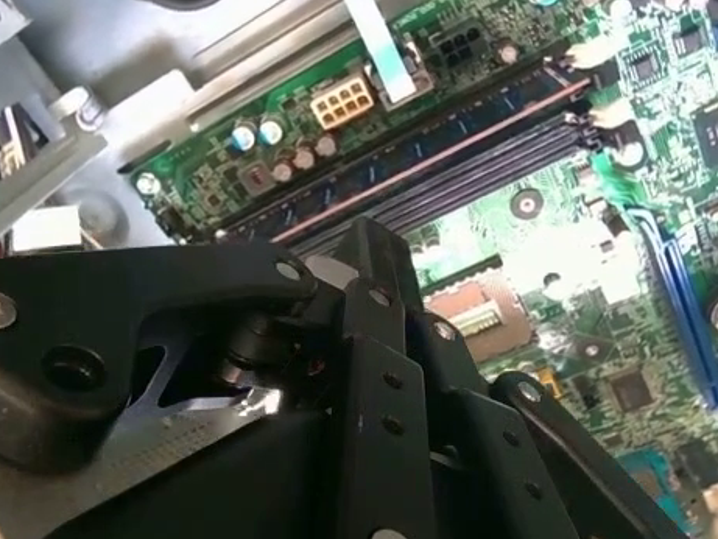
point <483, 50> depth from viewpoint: 7 inches
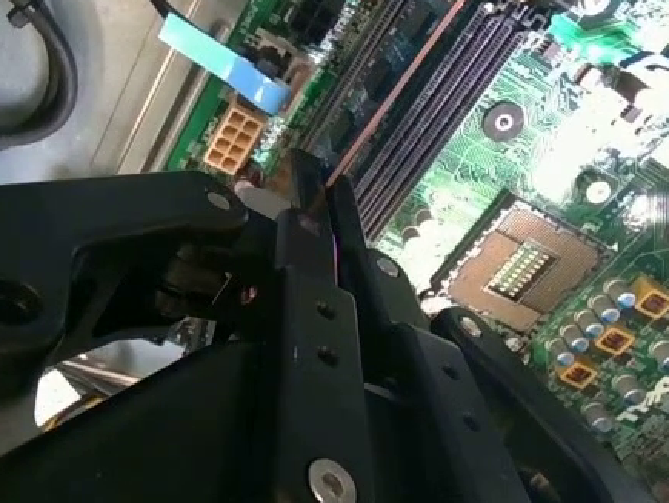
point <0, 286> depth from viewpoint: 3 inches
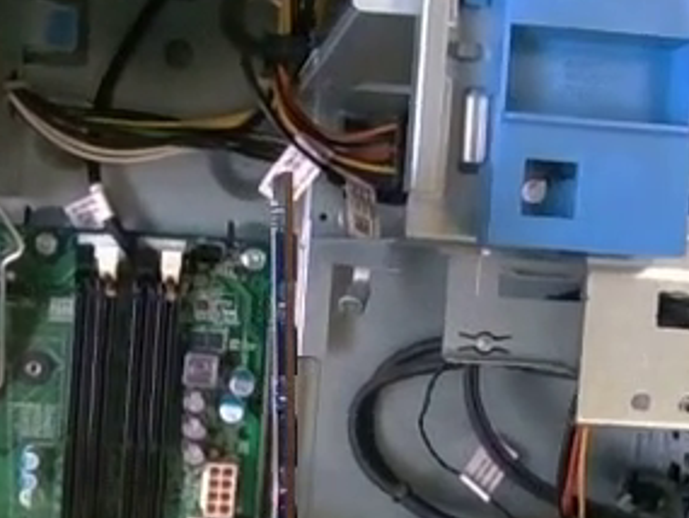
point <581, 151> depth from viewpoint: 7 inches
